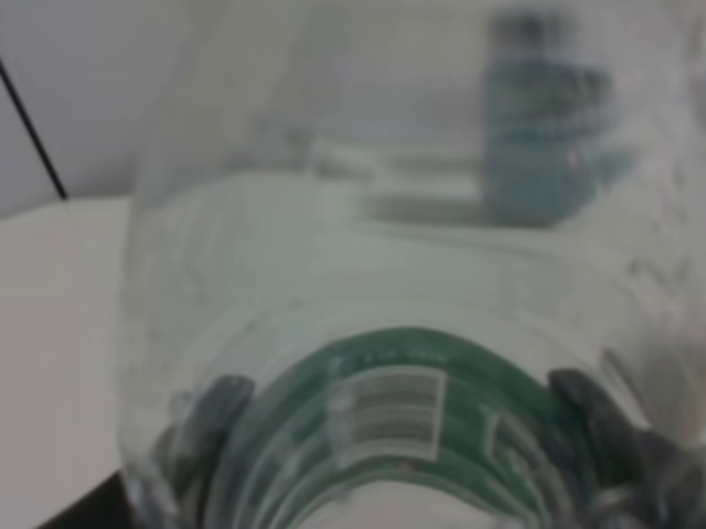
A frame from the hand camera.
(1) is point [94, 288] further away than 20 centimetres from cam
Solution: Yes.
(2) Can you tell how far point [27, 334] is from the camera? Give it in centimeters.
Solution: 34.1
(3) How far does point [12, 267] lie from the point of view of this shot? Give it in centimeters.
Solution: 38.6
